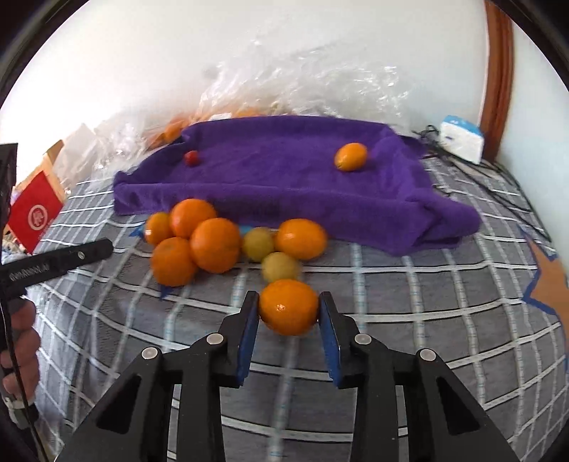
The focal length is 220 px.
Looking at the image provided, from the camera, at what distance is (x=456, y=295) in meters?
0.13

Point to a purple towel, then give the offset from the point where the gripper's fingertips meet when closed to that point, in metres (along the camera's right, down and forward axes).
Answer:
(292, 178), offset (0.002, -0.106, 0.105)

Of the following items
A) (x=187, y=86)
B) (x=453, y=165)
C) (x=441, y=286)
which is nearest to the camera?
(x=441, y=286)

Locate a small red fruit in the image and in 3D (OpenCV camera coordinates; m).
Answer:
[192, 157], at (-0.134, -0.117, 0.268)

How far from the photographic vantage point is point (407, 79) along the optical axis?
0.938ft

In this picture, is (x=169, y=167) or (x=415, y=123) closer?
(x=169, y=167)

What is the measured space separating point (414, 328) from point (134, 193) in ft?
0.98

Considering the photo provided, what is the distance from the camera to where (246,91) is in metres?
0.37

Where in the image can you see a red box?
(36,210)

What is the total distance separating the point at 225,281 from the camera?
15.7 centimetres

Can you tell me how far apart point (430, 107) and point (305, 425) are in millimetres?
592

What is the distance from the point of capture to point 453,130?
10.67 inches

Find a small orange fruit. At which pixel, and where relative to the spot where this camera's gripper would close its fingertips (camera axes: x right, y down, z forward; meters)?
[350,156], offset (0.068, -0.131, 0.095)

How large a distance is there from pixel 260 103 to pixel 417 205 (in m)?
0.38

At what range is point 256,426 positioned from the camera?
0.09 metres

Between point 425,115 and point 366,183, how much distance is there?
1.221 feet

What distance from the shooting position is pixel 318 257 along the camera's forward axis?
16.7 cm

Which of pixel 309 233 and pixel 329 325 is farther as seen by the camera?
pixel 309 233

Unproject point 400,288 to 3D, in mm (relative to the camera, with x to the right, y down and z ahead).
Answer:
(80, 34, 140)

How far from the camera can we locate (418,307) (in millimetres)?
129

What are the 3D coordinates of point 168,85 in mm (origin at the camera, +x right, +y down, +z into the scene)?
(-307, -402, 390)
